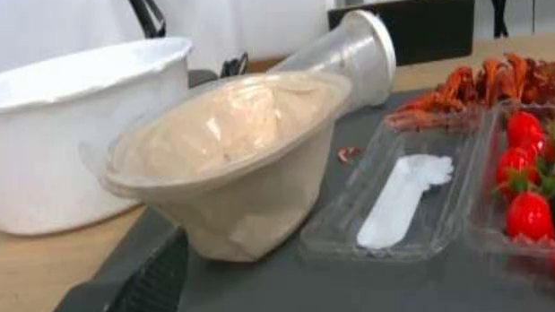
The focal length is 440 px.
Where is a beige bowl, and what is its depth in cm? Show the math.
Location: (250, 134)
Edges: (183, 103), (317, 197)
Span in pixels = √((317 - 183)² + (197 - 103)²) = 164 px
Real span ≈ 12.7 cm
Distance from the camera = focal length × real span / span in pixels = 440 × 12.7 / 164 = 34.1 cm
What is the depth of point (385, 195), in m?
0.335
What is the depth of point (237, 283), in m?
0.278
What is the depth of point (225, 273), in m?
0.289
